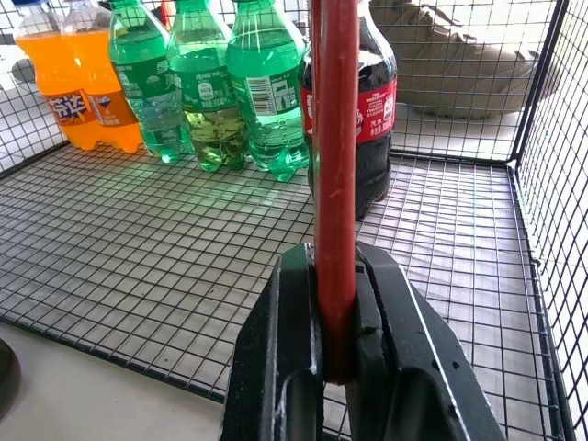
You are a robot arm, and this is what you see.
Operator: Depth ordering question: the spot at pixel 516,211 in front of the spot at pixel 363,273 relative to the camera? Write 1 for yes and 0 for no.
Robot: 0
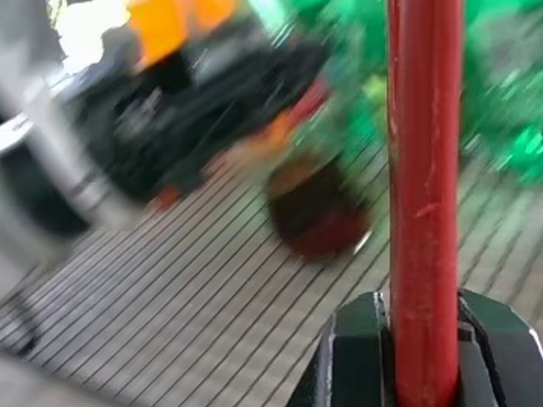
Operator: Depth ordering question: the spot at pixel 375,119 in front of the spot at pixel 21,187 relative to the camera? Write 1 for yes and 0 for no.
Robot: 0
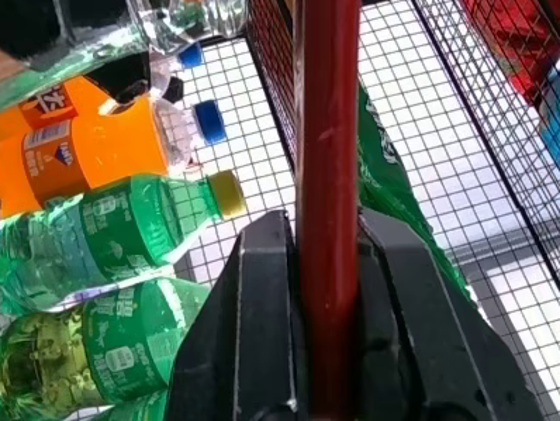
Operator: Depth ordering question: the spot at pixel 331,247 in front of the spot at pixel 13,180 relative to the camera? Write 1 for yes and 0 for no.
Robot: 1
